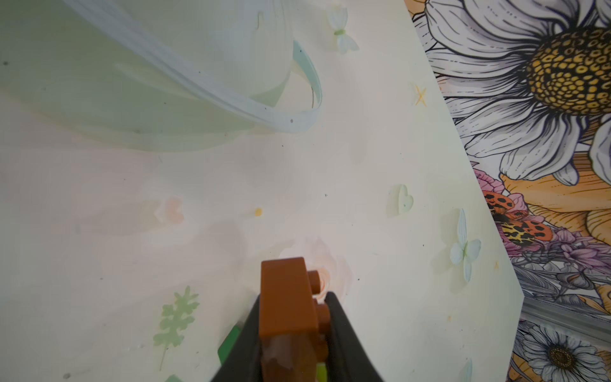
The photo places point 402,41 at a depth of 28.1 cm.
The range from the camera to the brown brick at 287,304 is 7.0 cm.
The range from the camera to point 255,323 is 6.6 cm.
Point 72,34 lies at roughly 12.0 cm from the camera.
